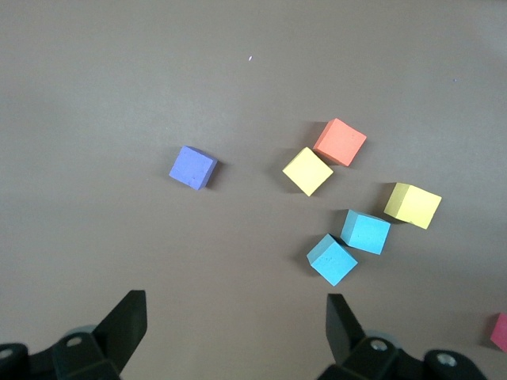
> Along the approach direction, how far must the gripper still advance to reach the orange block at (341, 142), in inches? Format: JSON
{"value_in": 14.6}
> What lateral offset do the fingertips have to make up to be aligned with the yellow block at (306, 170), in inches? Format: JSON Use signs: + is right.
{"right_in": 3.8}
> In the wrist cam, what up/down offset separates the end effector's pointing axis from the orange block at (341, 142), in inches? Format: JSON Count down as positive.
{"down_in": -4.6}
> Robot, is the cyan block at (329, 259) under 9 inches from your finger tips? Format: JSON
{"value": false}
> Left or right of the claw is the orange block at (341, 142)? Format: JSON
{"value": "right"}
